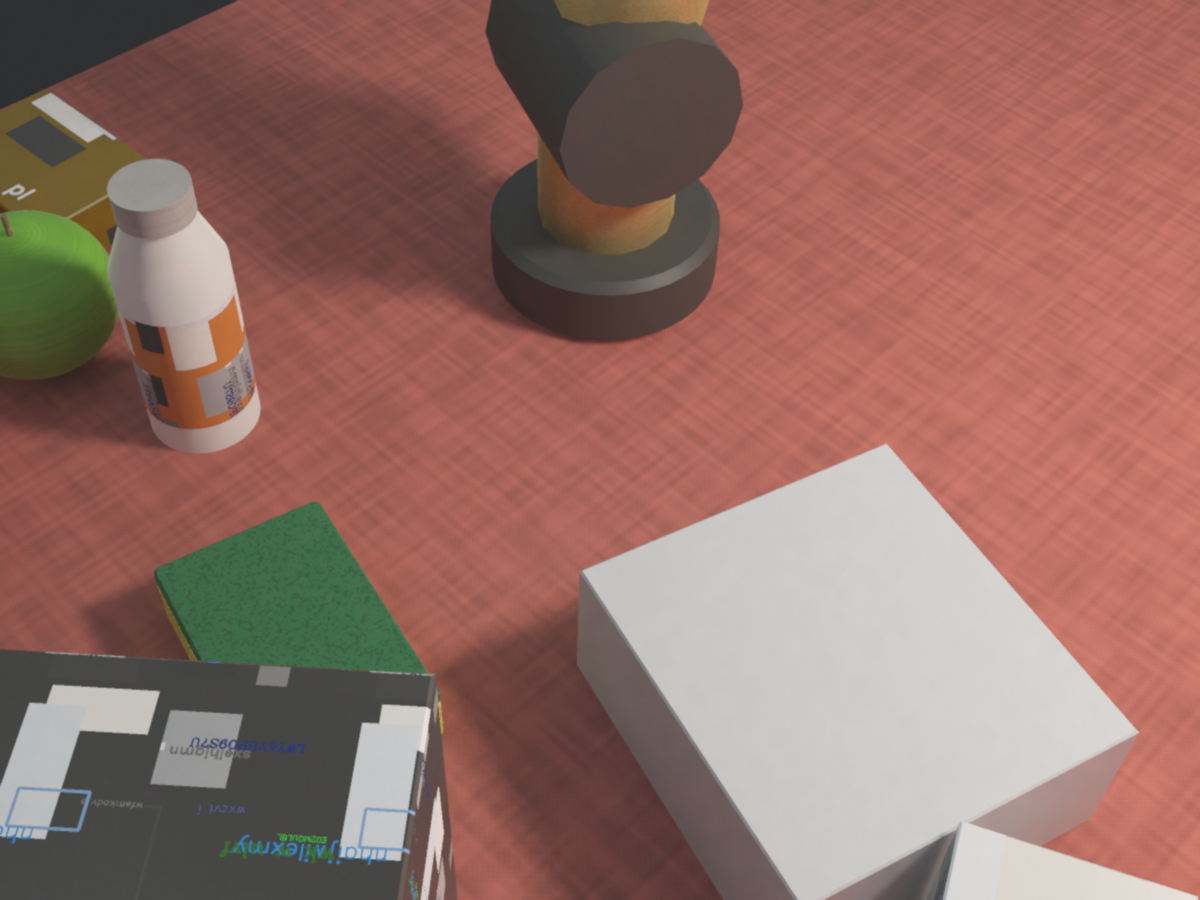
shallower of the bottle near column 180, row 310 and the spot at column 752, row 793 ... The spot at column 752, row 793
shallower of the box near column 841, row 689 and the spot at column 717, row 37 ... The box near column 841, row 689
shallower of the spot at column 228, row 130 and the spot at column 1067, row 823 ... The spot at column 1067, row 823
